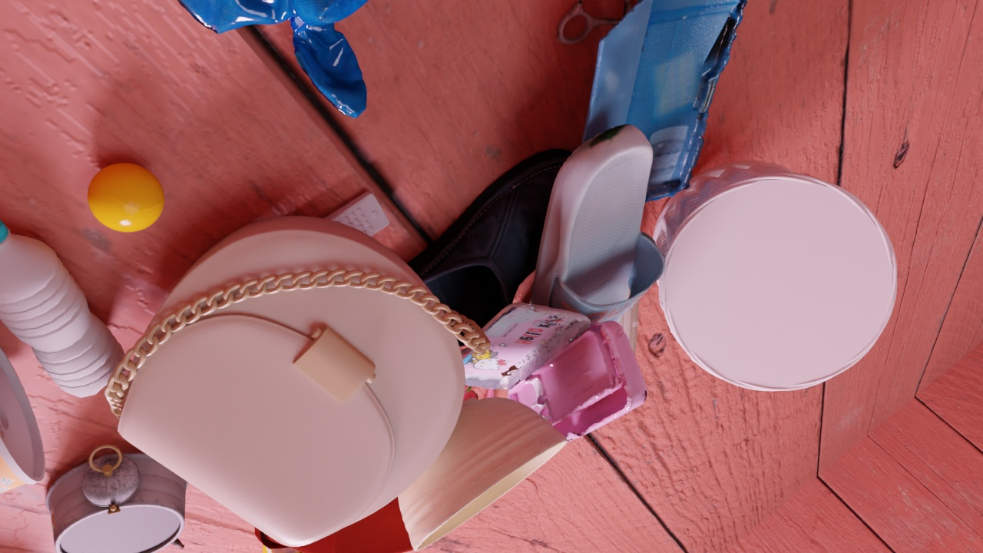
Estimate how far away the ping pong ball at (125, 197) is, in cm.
41.1
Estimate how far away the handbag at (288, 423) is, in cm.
50.1
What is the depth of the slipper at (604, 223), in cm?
57.4
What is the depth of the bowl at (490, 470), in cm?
58.1
